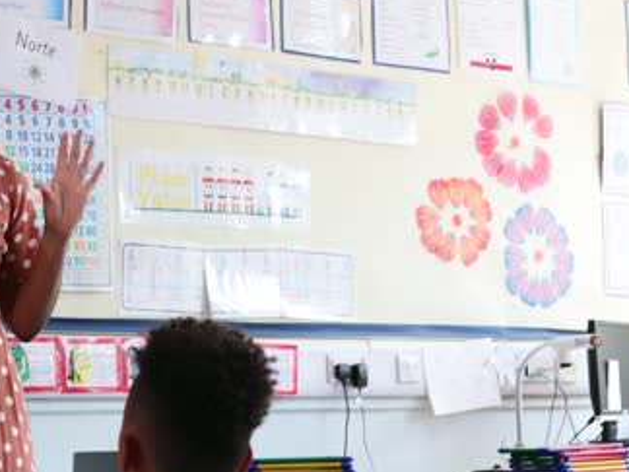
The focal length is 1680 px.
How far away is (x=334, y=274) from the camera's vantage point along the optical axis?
5.19 m

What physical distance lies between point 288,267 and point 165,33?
793 millimetres

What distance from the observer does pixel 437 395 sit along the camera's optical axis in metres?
5.37

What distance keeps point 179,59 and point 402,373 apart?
1.22 metres

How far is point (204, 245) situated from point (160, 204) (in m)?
0.19

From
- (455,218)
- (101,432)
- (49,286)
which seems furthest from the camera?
(455,218)

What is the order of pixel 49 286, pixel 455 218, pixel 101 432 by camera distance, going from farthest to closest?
pixel 455 218
pixel 101 432
pixel 49 286

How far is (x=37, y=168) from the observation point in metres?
4.59

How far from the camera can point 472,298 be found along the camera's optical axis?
5.52 meters

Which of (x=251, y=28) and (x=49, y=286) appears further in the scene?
(x=251, y=28)

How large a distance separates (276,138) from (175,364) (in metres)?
3.08

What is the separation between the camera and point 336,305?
17.0ft

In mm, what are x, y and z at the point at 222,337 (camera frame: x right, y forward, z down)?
(-116, 2099, 127)

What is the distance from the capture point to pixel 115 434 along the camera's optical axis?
4.67 metres

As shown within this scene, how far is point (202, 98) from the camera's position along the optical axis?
495 centimetres

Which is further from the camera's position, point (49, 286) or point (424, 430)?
point (424, 430)

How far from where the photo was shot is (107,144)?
4.75 metres

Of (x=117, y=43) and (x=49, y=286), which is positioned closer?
(x=49, y=286)

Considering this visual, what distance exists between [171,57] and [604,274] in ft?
6.09

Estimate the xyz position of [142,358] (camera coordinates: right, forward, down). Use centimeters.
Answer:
(-22, 211, 15)

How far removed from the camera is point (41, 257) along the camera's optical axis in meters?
2.80

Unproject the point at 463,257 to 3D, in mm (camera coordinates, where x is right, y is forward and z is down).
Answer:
(484, 5517, 70)

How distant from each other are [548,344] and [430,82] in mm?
933
